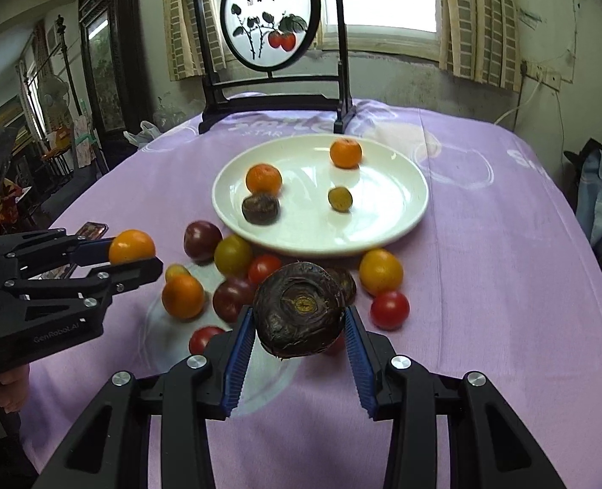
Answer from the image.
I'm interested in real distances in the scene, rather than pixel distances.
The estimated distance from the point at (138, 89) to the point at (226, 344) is 70.0 inches.
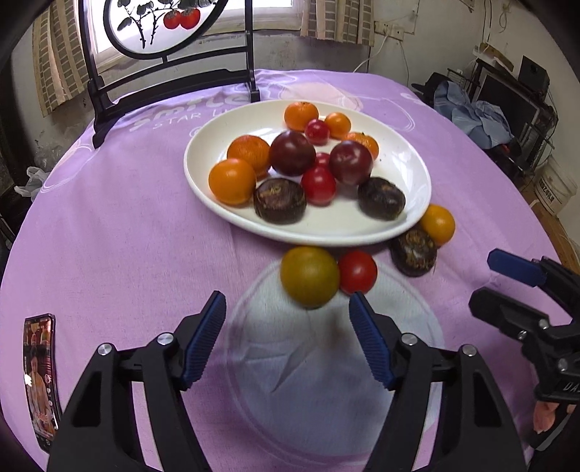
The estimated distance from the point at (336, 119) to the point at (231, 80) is 10.5 inches.
